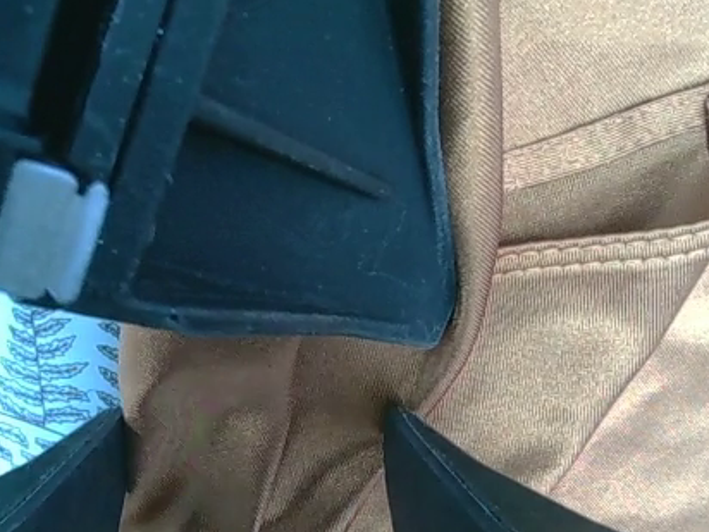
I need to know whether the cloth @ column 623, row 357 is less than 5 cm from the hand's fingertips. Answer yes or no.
no

